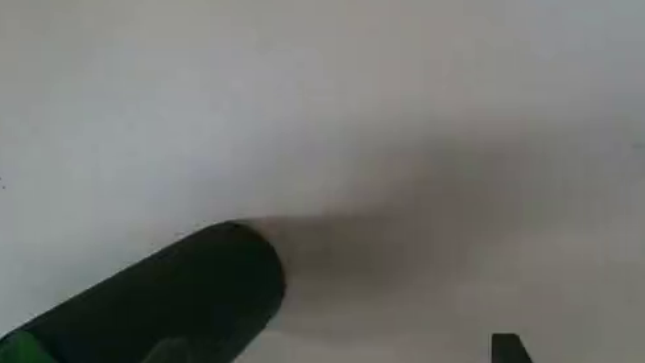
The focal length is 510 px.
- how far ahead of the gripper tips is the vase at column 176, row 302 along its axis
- 14.4 cm
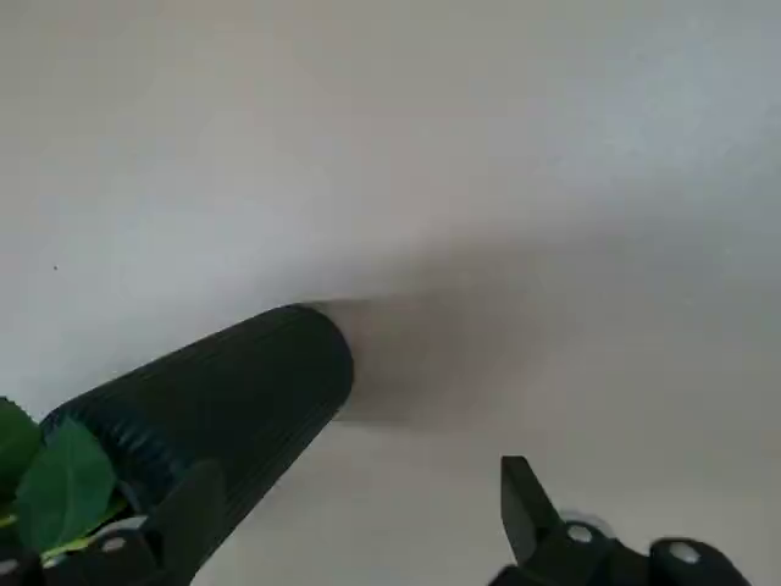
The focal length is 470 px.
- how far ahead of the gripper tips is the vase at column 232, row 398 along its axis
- 8.1 cm
